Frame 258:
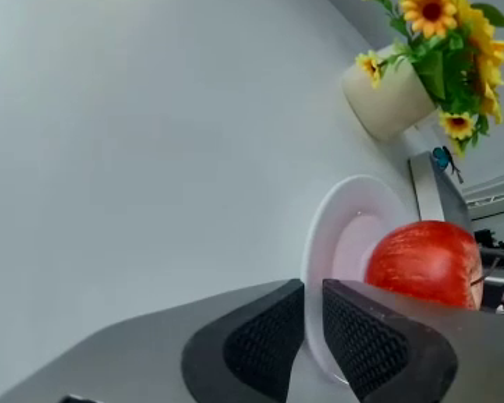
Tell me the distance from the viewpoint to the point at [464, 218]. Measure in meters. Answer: 0.364 m.
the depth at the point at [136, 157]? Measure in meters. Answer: 0.084 m.
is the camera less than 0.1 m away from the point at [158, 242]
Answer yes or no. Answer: Yes.
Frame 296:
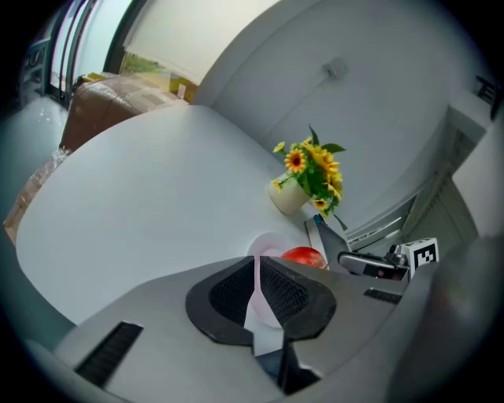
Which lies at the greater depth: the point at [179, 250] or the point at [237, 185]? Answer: The point at [237, 185].
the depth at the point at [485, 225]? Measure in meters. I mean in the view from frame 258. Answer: 2.604 m.
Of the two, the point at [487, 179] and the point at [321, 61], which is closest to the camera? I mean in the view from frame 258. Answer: The point at [321, 61].
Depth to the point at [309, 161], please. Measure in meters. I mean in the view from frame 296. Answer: 0.211 m.
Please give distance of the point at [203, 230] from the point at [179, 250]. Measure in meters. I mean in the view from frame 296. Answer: 0.038 m.
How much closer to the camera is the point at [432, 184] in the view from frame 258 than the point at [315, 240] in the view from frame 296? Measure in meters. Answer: 0.082 m.
